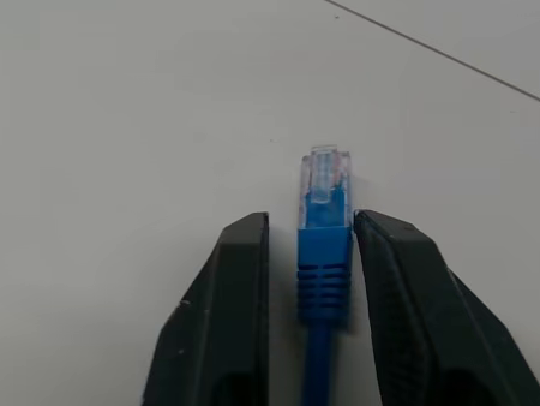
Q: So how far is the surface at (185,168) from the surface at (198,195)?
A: Looks like 0.8cm.
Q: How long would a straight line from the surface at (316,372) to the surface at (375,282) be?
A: Around 2.2cm.
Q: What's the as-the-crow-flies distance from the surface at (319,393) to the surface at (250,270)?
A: 3.2cm
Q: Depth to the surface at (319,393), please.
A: Roughly 8.7cm from the viewpoint.
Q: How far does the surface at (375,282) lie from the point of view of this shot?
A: Maybe 8.1cm.
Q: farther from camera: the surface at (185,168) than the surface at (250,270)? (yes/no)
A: yes
